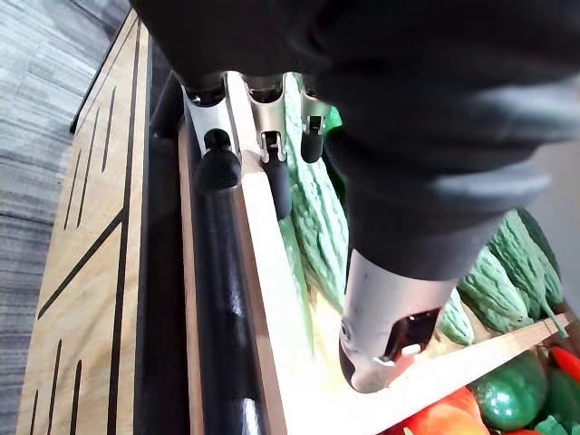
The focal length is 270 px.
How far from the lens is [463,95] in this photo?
0.147 feet

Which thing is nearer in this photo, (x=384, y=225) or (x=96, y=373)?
(x=384, y=225)

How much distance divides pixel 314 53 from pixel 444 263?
5.4 cm

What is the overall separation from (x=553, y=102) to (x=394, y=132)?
26 mm

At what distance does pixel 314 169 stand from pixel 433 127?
0.137 metres

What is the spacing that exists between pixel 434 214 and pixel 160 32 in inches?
3.05

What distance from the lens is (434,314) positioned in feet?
0.236

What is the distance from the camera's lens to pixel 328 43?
0.055 m

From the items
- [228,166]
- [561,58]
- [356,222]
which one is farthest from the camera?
[228,166]

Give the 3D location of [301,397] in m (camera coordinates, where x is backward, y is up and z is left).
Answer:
(-0.099, -0.062, -0.001)

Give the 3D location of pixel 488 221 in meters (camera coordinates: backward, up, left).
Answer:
(-0.057, 0.001, -0.039)

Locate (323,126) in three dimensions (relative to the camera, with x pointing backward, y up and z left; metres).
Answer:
(-0.147, 0.053, -0.013)

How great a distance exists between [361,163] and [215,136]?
0.086 meters

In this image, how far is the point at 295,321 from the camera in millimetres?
116

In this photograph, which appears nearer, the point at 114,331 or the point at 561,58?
the point at 561,58

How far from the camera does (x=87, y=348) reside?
16.7 centimetres

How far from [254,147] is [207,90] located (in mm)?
50

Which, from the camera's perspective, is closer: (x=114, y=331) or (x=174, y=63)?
(x=174, y=63)

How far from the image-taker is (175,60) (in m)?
0.080

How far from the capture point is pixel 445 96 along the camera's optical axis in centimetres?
4.5

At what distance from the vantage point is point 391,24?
0.146 ft

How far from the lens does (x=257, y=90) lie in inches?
4.78

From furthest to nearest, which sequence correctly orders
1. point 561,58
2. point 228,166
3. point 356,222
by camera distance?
point 228,166 → point 356,222 → point 561,58
